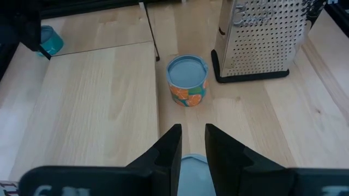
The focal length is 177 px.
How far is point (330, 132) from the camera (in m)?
0.26
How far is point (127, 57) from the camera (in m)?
0.30
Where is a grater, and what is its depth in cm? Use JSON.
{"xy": [262, 37], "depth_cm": 24.4}
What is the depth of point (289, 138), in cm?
25.7
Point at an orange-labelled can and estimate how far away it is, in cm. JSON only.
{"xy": [187, 82], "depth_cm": 26.4}
